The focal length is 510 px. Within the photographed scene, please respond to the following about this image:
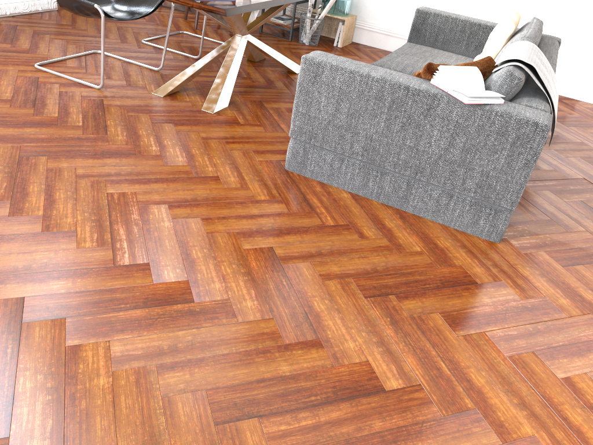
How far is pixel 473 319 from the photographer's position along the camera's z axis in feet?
6.80

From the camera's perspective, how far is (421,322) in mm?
2014

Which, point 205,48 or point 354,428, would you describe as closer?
point 354,428

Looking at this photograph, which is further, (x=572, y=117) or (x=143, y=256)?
(x=572, y=117)

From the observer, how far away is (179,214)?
2403mm

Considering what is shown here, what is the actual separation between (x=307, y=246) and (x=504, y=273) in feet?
3.04

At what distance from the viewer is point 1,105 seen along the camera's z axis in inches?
122

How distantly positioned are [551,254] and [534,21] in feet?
7.46

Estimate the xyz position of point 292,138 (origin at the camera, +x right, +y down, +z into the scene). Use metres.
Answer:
(-0.02, -0.53, 2.86)

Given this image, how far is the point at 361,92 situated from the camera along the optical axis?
8.39 feet

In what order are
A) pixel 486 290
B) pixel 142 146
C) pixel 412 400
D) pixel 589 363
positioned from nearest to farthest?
1. pixel 412 400
2. pixel 589 363
3. pixel 486 290
4. pixel 142 146

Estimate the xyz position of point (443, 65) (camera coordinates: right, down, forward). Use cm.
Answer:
(74, -84, 257)

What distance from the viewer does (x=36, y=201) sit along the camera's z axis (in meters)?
2.32

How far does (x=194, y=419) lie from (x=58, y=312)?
65 centimetres

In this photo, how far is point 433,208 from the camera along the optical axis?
2674 mm

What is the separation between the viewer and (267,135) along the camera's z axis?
333cm

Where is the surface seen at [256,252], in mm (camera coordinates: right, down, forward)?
(-173, 81, 2240)

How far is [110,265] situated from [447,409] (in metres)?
1.35

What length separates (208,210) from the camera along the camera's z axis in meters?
2.47

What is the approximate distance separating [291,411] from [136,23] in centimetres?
478

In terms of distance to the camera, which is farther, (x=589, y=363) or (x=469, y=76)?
(x=469, y=76)

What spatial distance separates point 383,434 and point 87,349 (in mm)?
976

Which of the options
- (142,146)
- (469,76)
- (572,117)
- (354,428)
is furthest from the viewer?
(572,117)
